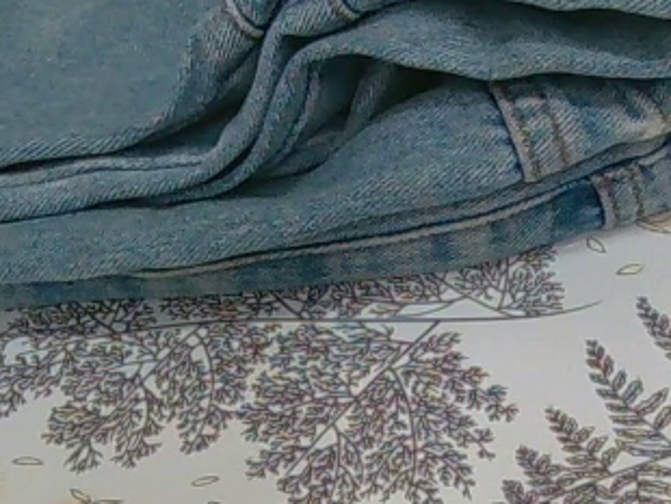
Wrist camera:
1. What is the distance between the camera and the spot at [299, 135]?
Around 20.9 centimetres.
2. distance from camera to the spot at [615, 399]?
Around 17.9 centimetres.
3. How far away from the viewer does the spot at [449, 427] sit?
Around 18.4 centimetres.
